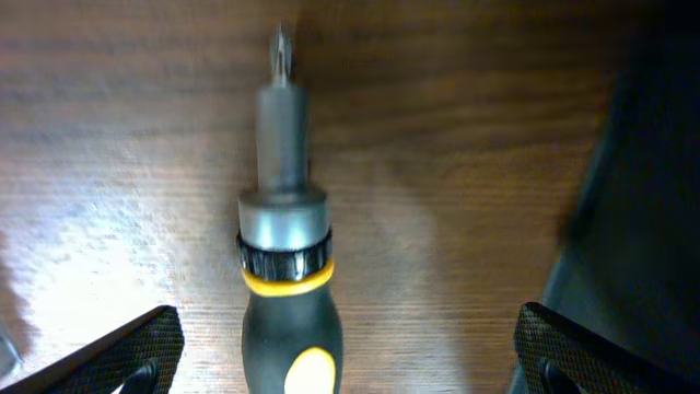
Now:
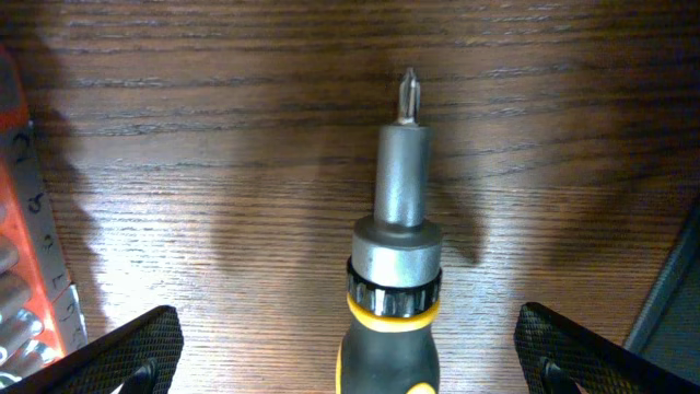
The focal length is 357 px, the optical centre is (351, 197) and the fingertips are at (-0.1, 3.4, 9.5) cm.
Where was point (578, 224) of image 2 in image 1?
[476, 191]
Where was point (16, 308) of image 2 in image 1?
out of view
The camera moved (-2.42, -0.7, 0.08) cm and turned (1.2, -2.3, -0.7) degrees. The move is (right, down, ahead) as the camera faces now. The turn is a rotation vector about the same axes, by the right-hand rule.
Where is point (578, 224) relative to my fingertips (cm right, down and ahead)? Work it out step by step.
Same point in image 1: (476, 191)
Lens distortion: small
Corrected for the turn = (476, 191) rotated by (-1.2, 2.3, 0.7) degrees = (492, 200)
Parallax in x = 492 − 578 = -86 px
Pixels from centre = 492 − 351 = 141 px
Depth = (focal length × move right − pixels from centre × move ahead) / parallax = (357 × (-2.42) − 141 × 0.08) / (-86) = (-863.94 − 11.28) / (-86) = -875.22 / (-86) = 10.2 cm
Right of the camera = (x − centre x) × depth / focal length = (578 − 351) × 10.2 / 357 = 6.5 cm
Down from the camera = (y − centre y) × depth / focal length = (224 − 197) × 10.2 / 357 = 0.8 cm
From the fingertips = (right, down, depth) − fingertips = (6.5, 0.8, 10.2) − (-0.1, 3.4, 9.5) = (6.6, -2.6, 0.7) cm
Between the fingers? no
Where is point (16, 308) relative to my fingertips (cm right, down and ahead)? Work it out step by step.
Same point in image 1: out of view, so can't triangulate
Depth ≈ 9.4 cm
Right of the camera ≈ -9.0 cm
Down from the camera ≈ 3.0 cm
From the fingertips = (right, down, depth) − fingertips = (-9.0, 3.0, 9.4) − (-0.1, 3.4, 9.5) = (-8.9, -0.4, -0.1) cm
Between the fingers? no
